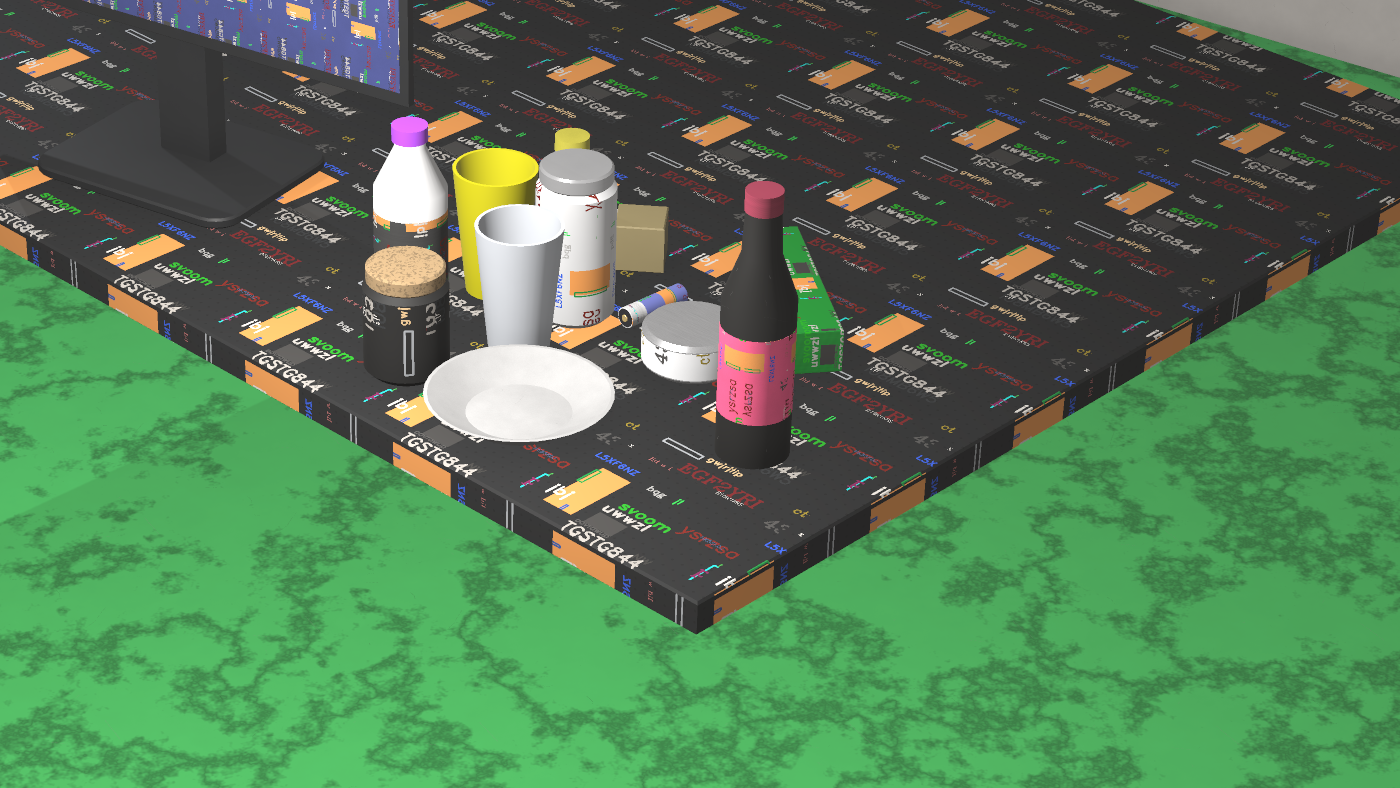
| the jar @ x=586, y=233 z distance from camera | 2.76 metres. |
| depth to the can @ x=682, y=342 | 2.73 metres. |
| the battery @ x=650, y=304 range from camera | 2.82 metres. |
